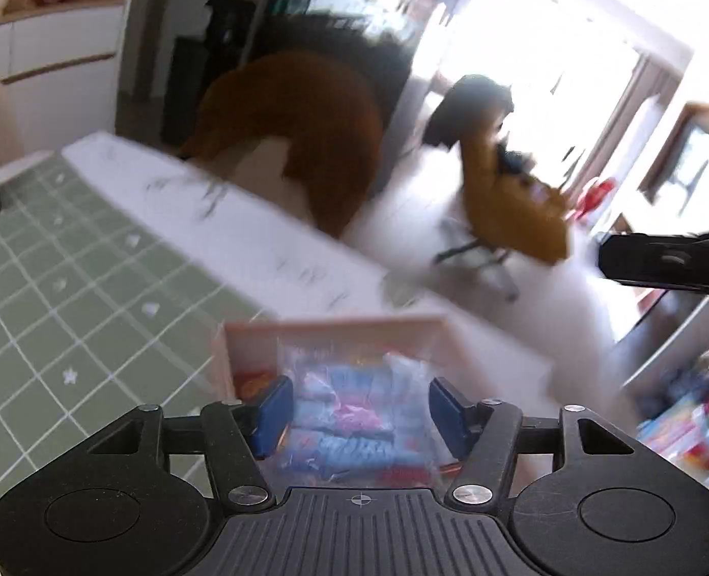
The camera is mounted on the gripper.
the surface at (249, 355) camera distance:
10.8 inches.
proximity winner the surface at (138, 208) vs the surface at (482, 309):
The surface at (138, 208).
the surface at (531, 11) camera distance:
123.5 inches.
depth of the surface at (88, 28):
30.4 inches.
